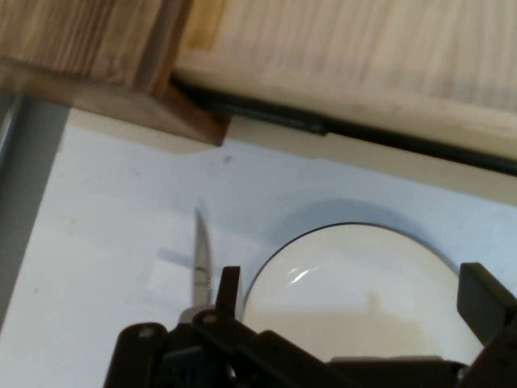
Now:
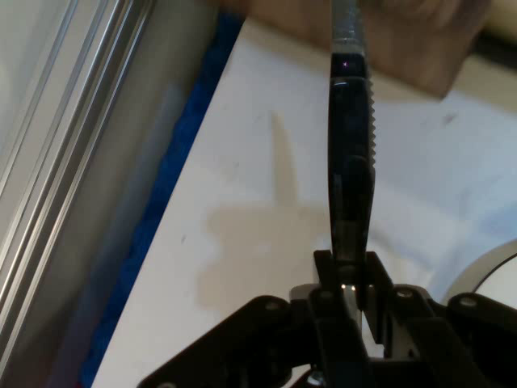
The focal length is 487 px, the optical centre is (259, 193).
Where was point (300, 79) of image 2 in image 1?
[115, 146]
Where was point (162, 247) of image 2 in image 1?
[14, 308]
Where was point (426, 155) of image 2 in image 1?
[214, 192]
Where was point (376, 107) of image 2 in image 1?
[174, 160]
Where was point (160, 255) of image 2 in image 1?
[12, 315]
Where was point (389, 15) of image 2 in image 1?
[106, 83]
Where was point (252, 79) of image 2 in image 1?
[79, 152]
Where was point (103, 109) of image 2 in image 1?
out of view
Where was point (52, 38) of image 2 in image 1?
out of view
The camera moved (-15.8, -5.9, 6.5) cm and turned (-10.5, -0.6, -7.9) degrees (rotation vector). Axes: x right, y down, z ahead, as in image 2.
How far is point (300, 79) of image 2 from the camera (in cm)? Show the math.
Same point in image 1: (115, 146)
Lens distortion: small
Corrected for the turn = (115, 146) rotated by (10.5, 0.6, 7.9) degrees = (129, 34)
Disparity in x = 129 - 300 = -171 px
Pixels from centre = 129 - 259 = -130 px
Depth = (focal length * move right - pixels from centre * move ahead) / disparity = (487 * (-15.8) - (-130) * 6.5) / (-171) = (-7694.6 - (-845)) / (-171) = -6849.6 / (-171) = 40.1 cm
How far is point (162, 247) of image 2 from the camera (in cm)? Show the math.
Same point in image 1: (14, 308)
Lens distortion: small
Corrected for the turn = (14, 308) rotated by (10.5, 0.6, 7.9) degrees = (18, 183)
Disparity in x = 18 - 162 = -144 px
Pixels from centre = 18 - 259 = -241 px
Depth = (focal length * move right - pixels from centre * move ahead) / disparity = (487 * (-15.8) - (-241) * 6.5) / (-144) = (-7694.6 - (-1566.5)) / (-144) = -6128.1 / (-144) = 42.6 cm
